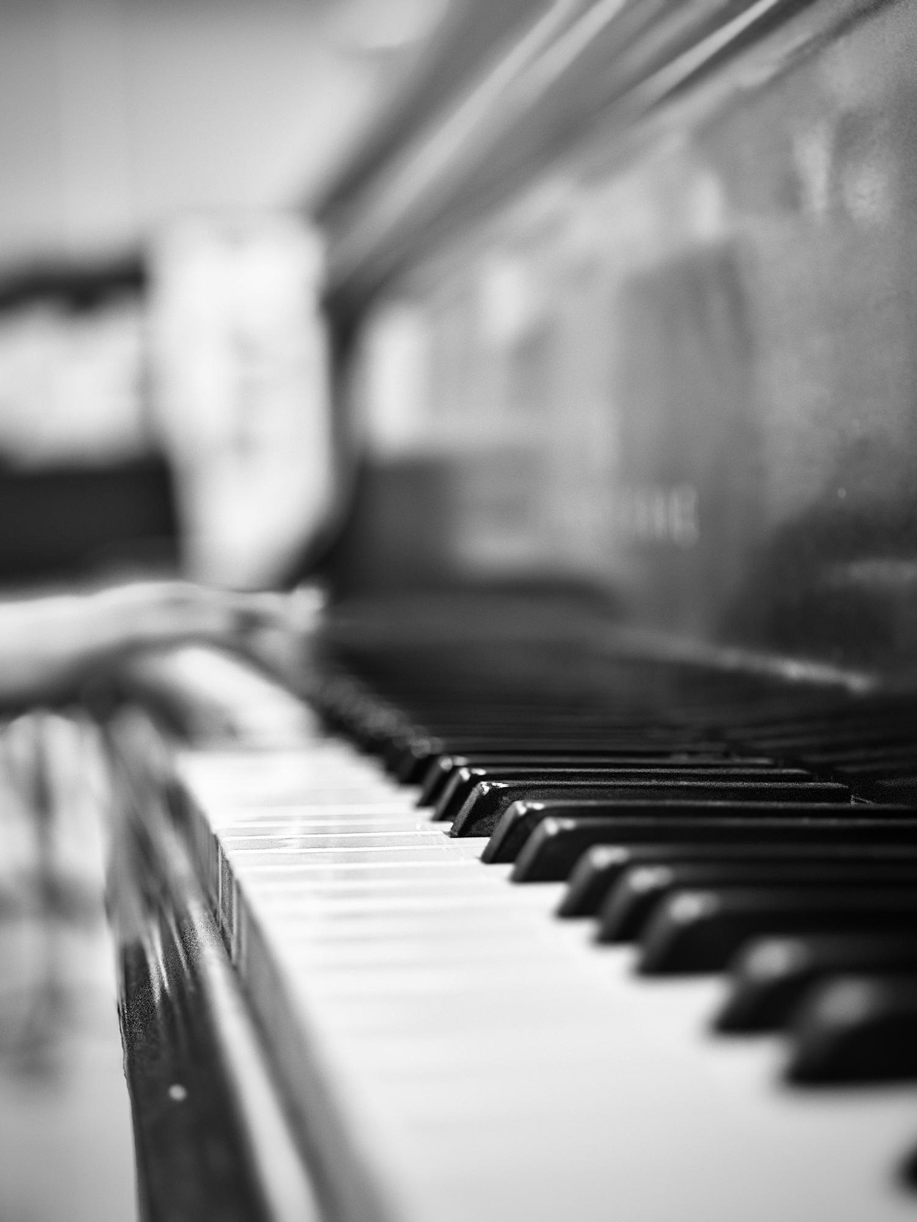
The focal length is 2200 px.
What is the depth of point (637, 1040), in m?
0.444
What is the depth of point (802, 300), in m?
0.566
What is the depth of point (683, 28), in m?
0.581
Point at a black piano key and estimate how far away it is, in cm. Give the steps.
Pixel: (630, 791)
Edge pixels: (461, 809), (842, 787)
Size in pixels = √((842 - 461)² + (809 - 787)²) = 382 px
Physical size ≈ 9.0 cm
Depth = focal length · physical size / size in pixels = 2200 · 9.0 / 382 = 51.8 cm
